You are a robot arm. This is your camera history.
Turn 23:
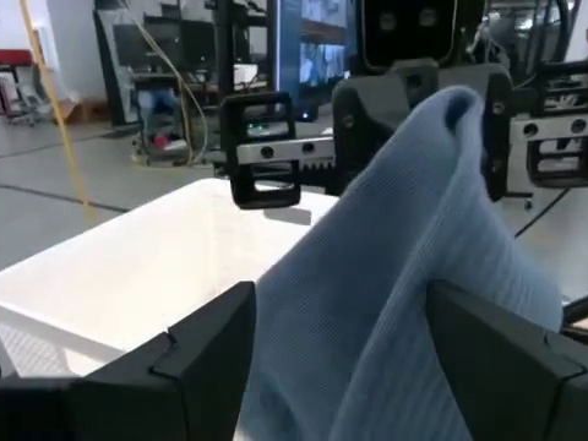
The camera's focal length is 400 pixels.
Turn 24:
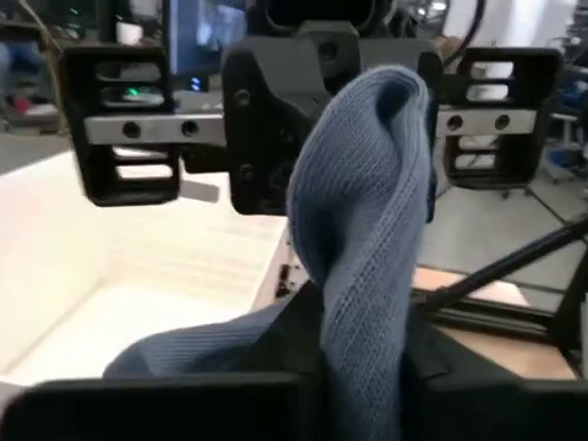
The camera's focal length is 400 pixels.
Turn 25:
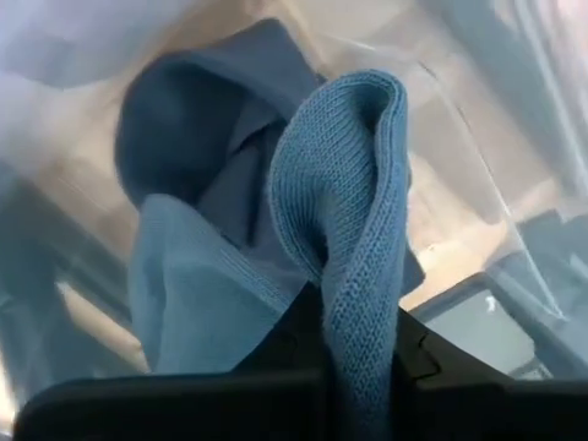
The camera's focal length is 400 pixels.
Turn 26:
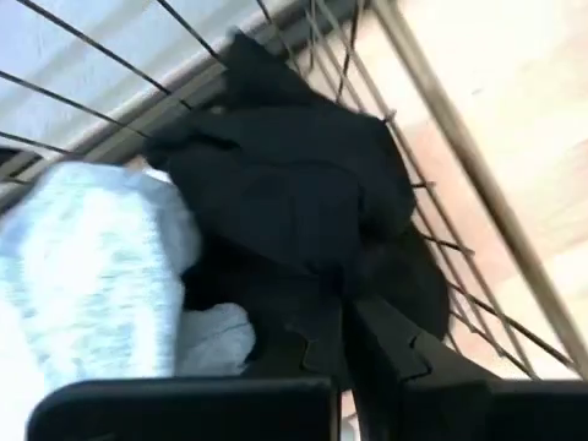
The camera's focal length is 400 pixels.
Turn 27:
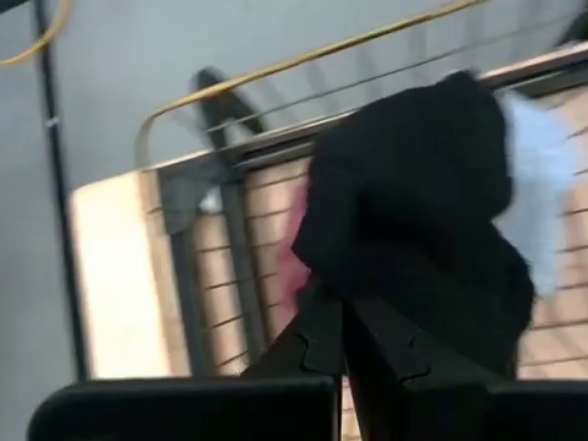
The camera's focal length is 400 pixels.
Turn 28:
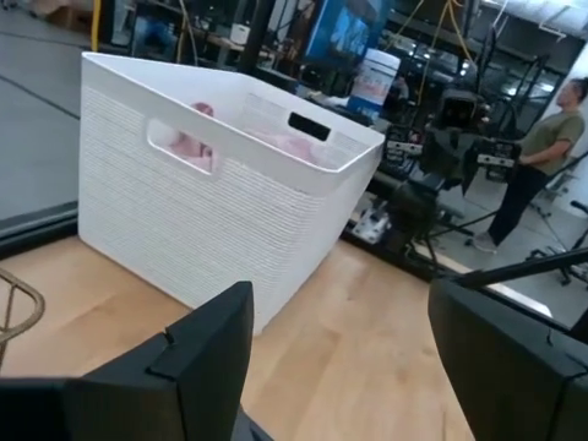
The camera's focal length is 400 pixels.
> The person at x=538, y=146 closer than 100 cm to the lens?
No
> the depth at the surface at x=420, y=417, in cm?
42.5
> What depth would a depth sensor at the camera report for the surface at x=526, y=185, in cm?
361.0
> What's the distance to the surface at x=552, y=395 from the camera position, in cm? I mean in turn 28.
6.0
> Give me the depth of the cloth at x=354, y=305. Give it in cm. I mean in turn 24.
7.1
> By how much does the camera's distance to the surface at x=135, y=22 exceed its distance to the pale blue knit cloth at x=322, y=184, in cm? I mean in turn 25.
8.7
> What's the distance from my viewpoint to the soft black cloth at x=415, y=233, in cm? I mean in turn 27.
11.6
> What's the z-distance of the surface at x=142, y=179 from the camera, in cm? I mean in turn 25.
19.3
